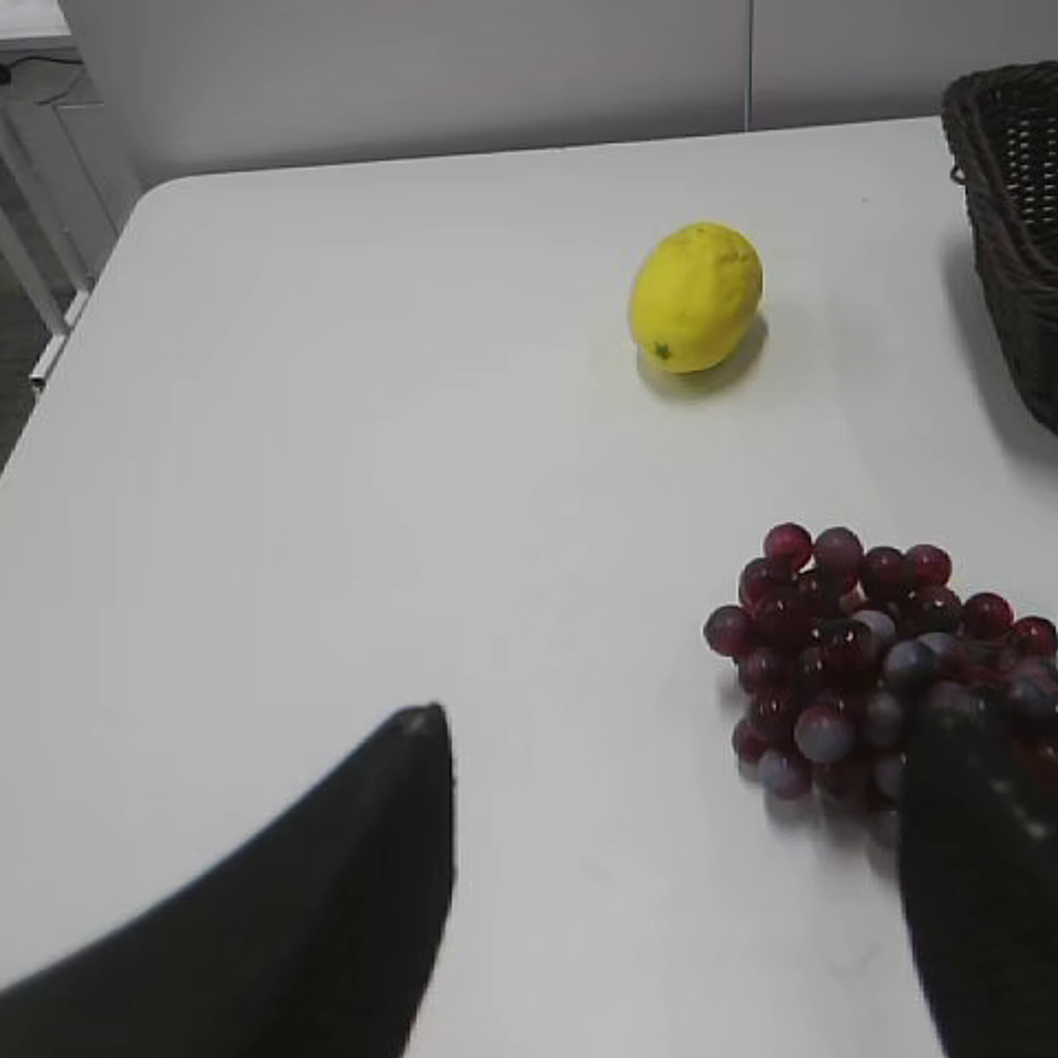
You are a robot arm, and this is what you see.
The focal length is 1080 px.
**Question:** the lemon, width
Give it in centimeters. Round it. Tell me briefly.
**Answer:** The lemon is approximately 6 cm in width.

